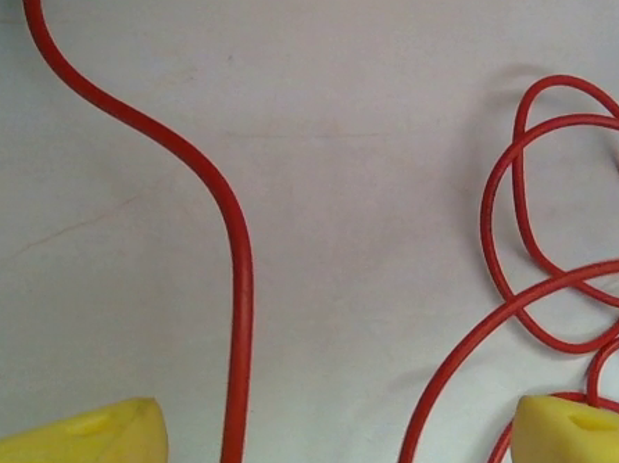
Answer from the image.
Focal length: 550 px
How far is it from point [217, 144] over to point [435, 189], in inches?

2.5

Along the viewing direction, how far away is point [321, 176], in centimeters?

13.9

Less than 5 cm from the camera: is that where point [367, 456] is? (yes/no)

No

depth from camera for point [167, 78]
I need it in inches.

5.0

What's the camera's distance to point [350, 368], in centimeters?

13.6

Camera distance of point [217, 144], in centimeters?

12.9

